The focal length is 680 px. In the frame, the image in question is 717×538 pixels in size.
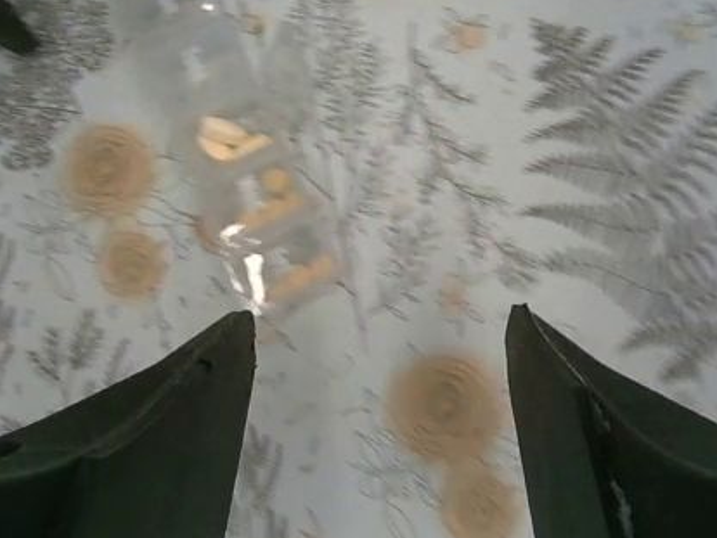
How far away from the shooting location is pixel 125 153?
290mm

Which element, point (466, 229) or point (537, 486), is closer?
point (537, 486)

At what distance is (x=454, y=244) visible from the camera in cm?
27.4

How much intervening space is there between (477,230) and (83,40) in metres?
0.189

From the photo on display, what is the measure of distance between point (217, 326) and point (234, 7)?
199 millimetres

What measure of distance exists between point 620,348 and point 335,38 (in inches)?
6.80

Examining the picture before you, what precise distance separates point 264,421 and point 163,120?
13.3 cm

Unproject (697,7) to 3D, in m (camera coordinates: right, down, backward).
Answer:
(0.141, -0.109, -0.271)

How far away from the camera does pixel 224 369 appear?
12.2 cm

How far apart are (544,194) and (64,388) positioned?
0.693 feet

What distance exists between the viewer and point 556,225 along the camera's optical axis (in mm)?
270

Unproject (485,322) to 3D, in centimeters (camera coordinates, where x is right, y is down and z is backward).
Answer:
(5.1, 2.1, -27.0)

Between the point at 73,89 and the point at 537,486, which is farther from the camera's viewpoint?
the point at 73,89

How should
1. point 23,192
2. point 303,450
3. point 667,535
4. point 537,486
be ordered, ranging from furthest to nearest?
point 23,192
point 303,450
point 537,486
point 667,535

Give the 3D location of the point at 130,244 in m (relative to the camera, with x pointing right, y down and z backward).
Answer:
(-0.095, -0.010, -0.287)

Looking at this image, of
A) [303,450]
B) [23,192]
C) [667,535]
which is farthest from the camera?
[23,192]

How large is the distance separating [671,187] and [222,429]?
0.713 feet

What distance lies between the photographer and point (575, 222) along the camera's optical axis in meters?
0.269

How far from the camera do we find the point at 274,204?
0.922 feet

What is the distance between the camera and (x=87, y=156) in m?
0.292

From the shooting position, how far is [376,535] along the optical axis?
0.268 meters

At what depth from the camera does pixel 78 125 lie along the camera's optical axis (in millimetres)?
293

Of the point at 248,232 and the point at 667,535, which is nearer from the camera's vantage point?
the point at 667,535
